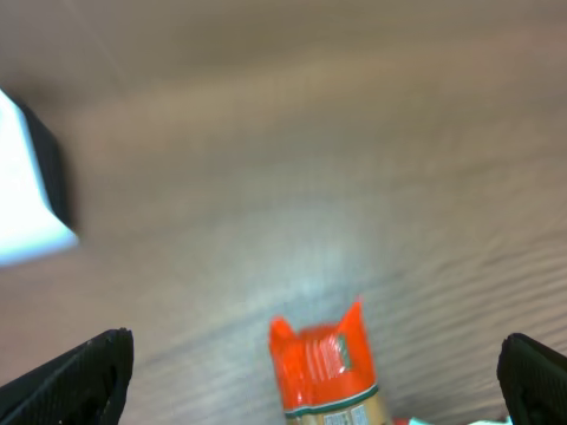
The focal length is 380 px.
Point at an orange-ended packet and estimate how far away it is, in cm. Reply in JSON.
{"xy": [323, 359], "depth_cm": 25.3}
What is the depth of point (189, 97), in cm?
37.8
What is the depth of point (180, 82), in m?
0.38
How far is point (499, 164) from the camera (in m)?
0.36
